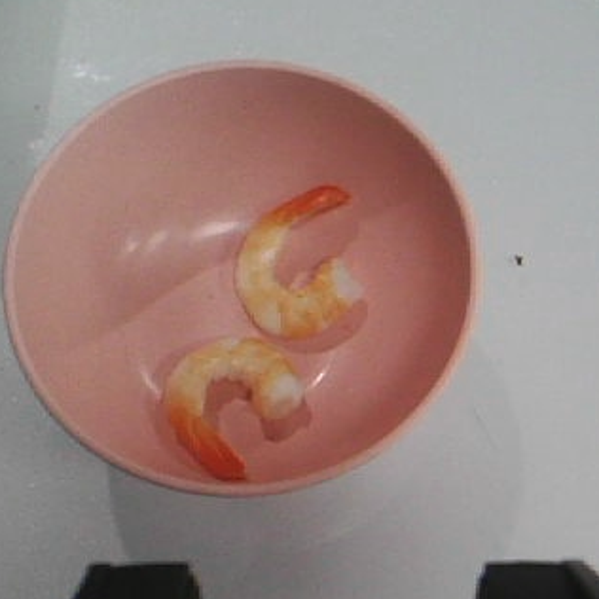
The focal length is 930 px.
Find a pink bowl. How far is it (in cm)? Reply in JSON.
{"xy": [135, 218], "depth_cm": 30.5}
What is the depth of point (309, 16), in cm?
36.6
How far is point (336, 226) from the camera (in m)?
0.316
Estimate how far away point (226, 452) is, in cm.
28.3
